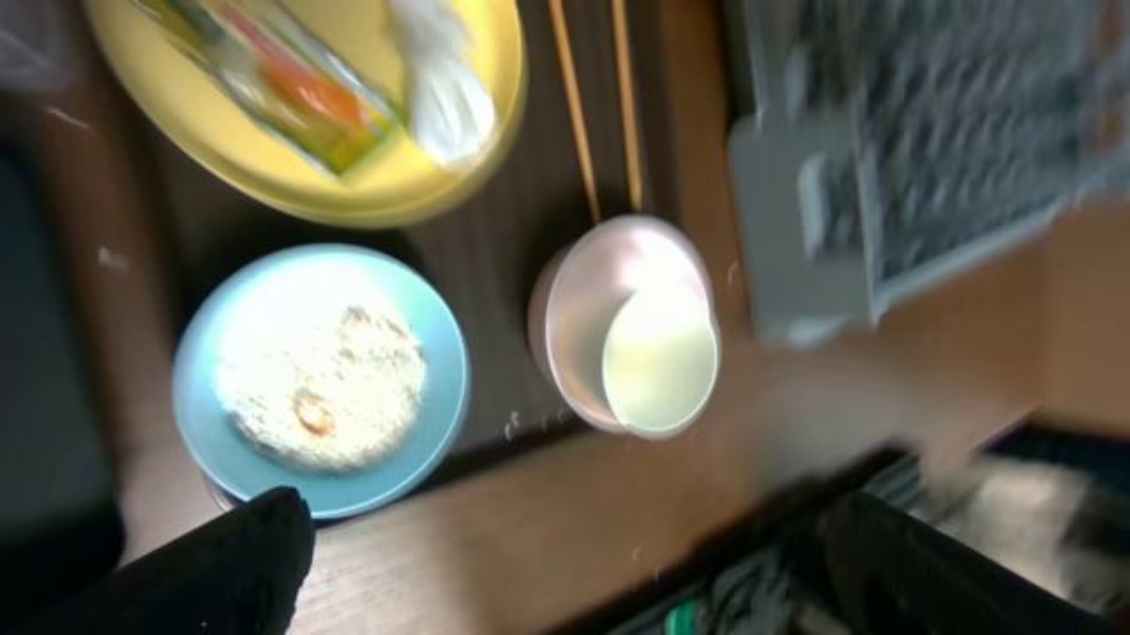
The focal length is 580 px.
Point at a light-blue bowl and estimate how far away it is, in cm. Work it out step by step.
Position in the image: (320, 270)
Endpoints: (181, 343), (464, 414)
Apparent size = sqrt((464 - 181)^2 + (414 - 343)^2) = 292 px
True size ≈ 12.6 cm
Distance = focal length * true size / apparent size = 580 * 12.6 / 292 = 25.0 cm
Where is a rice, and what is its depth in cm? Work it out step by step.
Position in the image: (320, 387)
Endpoints: (307, 325), (346, 469)
Apparent size = sqrt((346 - 307)^2 + (469 - 325)^2) = 149 px
True size ≈ 7.3 cm
Distance = focal length * true size / apparent size = 580 * 7.3 / 149 = 28.4 cm
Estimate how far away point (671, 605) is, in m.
0.415
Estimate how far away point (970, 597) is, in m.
0.063
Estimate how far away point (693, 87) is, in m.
0.407
